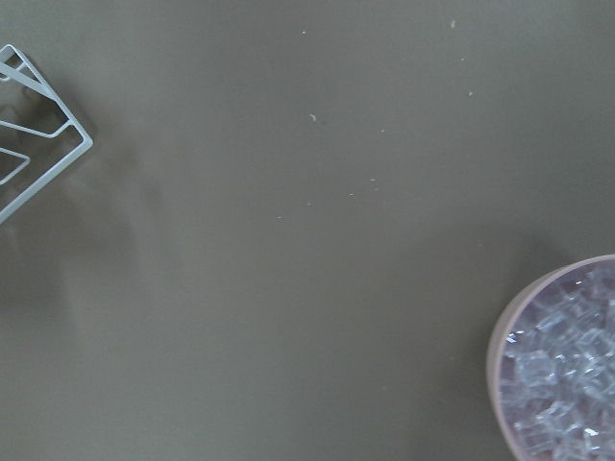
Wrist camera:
Input: Tell me how far into the scene the spot at x=96, y=162 sits, measured from the camera. Use centimeters.
Output: 44.9
Input: What depth would a depth sensor at the camera report for the spot at x=169, y=400, in centimeters?
Output: 43.8
Input: How far does the spot at x=564, y=189 lie from the point of view of this shot, in centimeters?
Output: 42.6
Input: what is distance between the spot at x=169, y=400 and the spot at x=564, y=189
Use centimeters.
Output: 43.3
Input: How far is the spot at x=96, y=162 from the spot at x=336, y=446, in centimeters?
Output: 36.6
Input: At what distance from the camera does the spot at x=336, y=446 appear, in centimeters?
Output: 43.0
